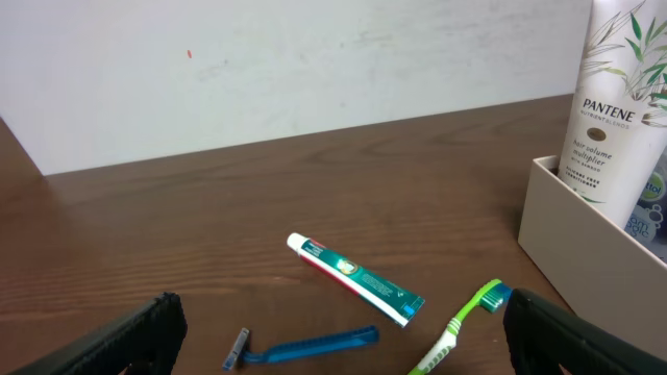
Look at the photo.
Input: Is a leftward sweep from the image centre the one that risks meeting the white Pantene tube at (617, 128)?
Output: no
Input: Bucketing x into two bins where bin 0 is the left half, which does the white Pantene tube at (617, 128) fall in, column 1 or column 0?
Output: column 1
